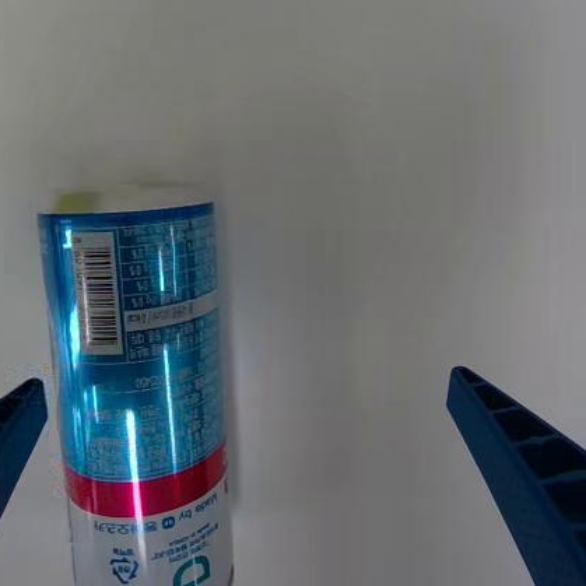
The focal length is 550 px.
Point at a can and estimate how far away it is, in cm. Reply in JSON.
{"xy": [140, 425], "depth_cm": 15.0}
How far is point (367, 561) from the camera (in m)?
0.210
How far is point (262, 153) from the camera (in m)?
0.191
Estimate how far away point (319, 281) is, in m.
0.196
